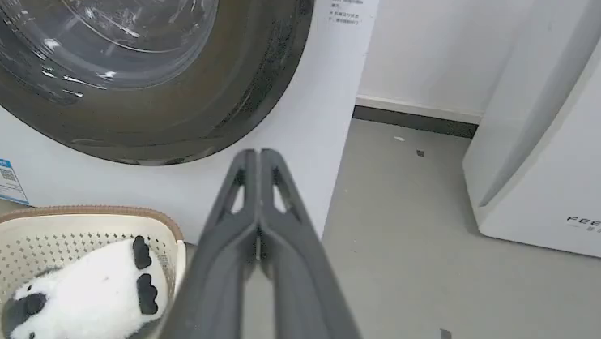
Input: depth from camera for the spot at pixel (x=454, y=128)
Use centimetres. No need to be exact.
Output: 104 centimetres
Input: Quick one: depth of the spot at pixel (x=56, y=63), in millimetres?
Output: 476 millimetres
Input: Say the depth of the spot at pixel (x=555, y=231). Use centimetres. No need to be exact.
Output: 77 centimetres
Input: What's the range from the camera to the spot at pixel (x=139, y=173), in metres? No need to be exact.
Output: 0.58 metres
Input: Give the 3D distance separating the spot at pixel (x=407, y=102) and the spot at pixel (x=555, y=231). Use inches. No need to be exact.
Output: 16 inches
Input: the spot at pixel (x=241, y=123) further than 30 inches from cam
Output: No
